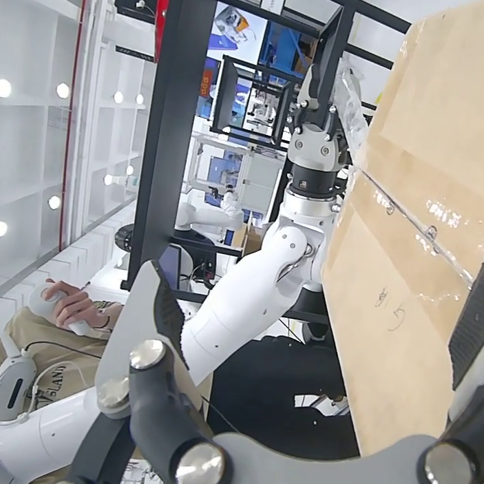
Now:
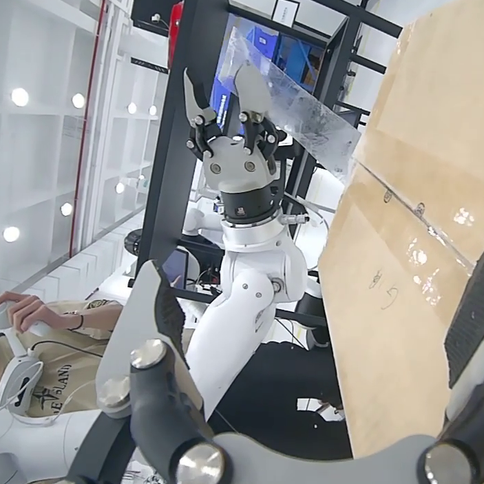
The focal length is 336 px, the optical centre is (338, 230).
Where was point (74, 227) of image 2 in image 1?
[62, 220]
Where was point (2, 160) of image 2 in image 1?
out of view
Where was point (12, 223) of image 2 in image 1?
out of view
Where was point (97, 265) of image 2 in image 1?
[87, 258]
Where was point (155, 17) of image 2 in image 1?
[140, 3]
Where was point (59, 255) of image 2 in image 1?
[48, 249]
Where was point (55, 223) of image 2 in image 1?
[43, 216]
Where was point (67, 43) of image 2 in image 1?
[49, 32]
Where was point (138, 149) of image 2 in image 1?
[126, 139]
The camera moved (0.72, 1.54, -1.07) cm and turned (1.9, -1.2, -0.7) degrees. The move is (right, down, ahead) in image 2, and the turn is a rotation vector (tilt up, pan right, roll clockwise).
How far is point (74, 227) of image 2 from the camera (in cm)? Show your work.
Same point in image 1: (62, 220)
Lens distortion: small
Without the rotation = (62, 220) rotated by (-1.9, 1.2, 0.7) degrees = (74, 228)
Disparity in y = 228 - 227 = 1 px, too small to triangulate
Depth by eye ≈ 511.4 cm
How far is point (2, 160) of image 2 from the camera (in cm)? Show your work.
Same point in image 1: out of view, so can't triangulate
Depth by eye ≈ 364.4 cm
